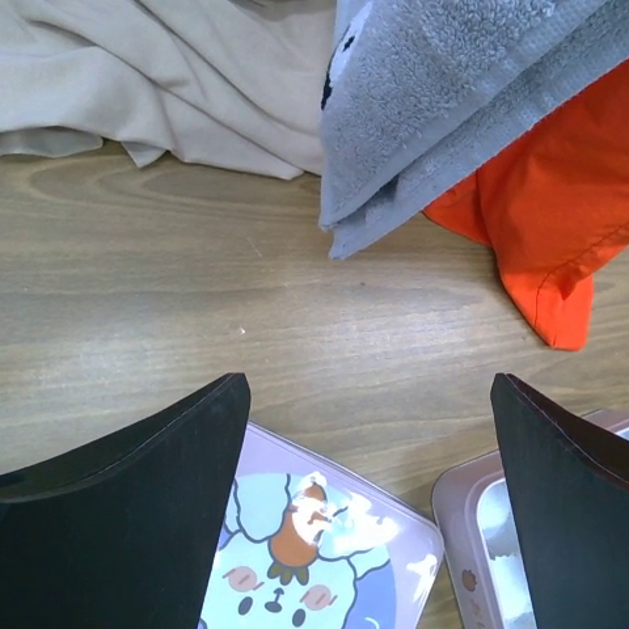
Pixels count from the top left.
Horizontally, relative to the beige cloth @ [210, 81], is the grey towel @ [437, 81] left or right in the picture? Return JSON.
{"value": "right"}

Determine whether a 33cm forward translation of the gripper moves the fingertips beyond the point level with the beige cloth @ [210, 81]. Return JSON.
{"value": true}

Is the grey towel @ [437, 81] a place that the beige cloth @ [210, 81] reaches by moving closer to the camera or farther from the camera? Return JSON.
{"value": "closer"}

